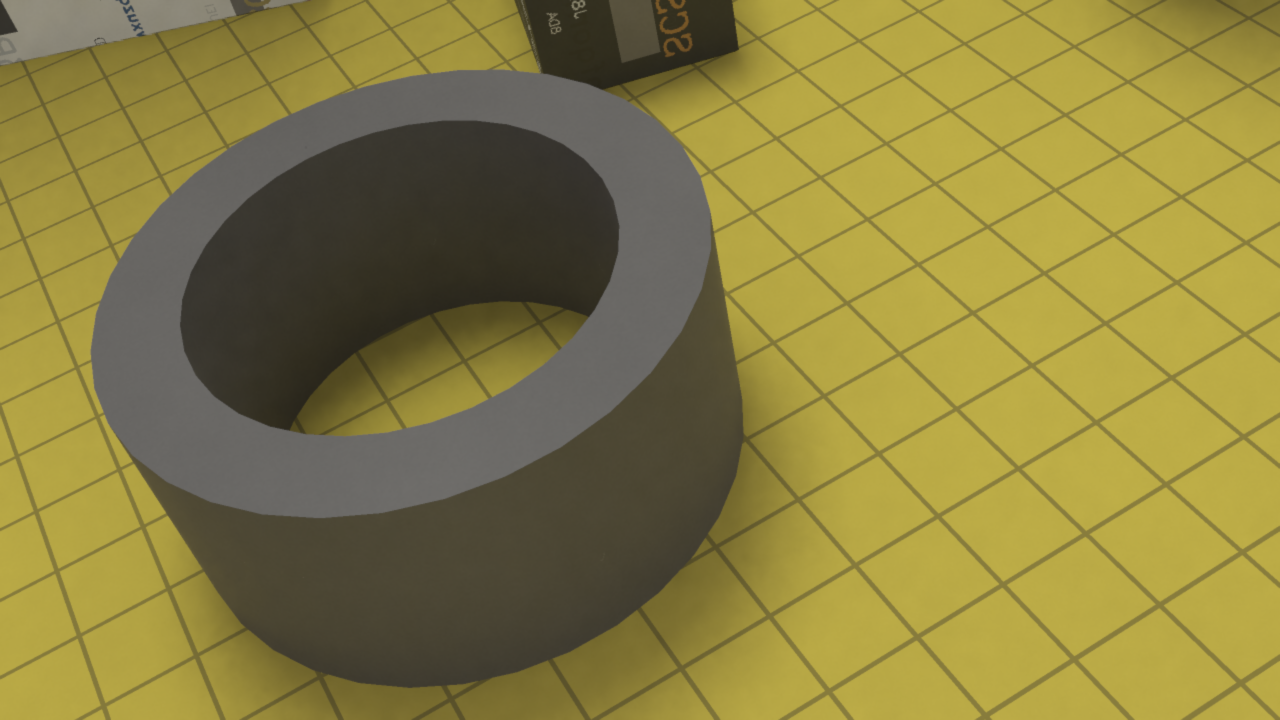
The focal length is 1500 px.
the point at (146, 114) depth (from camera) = 38.2cm
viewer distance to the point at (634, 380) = 22.6cm
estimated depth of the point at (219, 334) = 27.0cm
